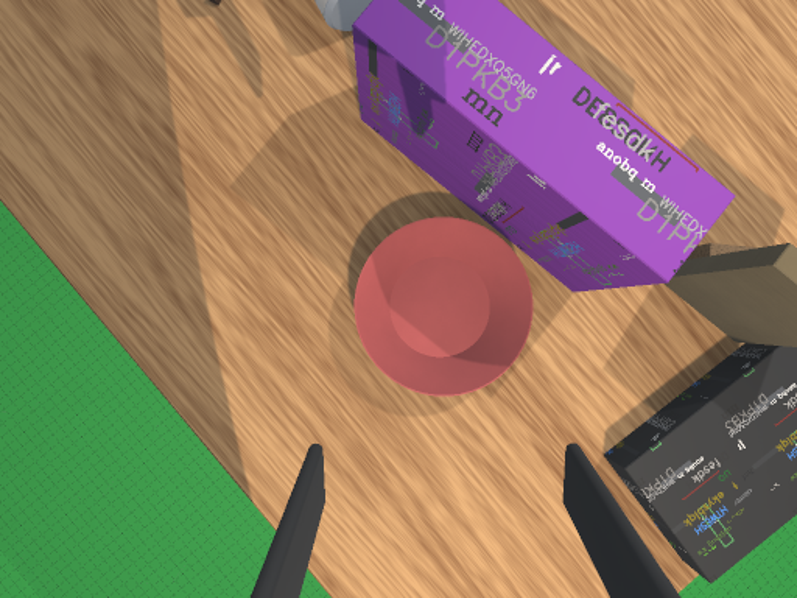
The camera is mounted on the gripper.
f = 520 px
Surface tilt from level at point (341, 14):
90 deg
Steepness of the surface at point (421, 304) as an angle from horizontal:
0 deg
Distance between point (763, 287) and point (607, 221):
140 millimeters
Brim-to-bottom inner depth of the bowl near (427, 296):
29 millimeters
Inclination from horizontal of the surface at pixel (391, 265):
46 deg
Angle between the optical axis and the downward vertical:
3 deg
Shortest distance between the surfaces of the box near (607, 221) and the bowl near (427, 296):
12 millimeters
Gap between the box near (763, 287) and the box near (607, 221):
51 millimeters
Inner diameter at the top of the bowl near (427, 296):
142 millimeters
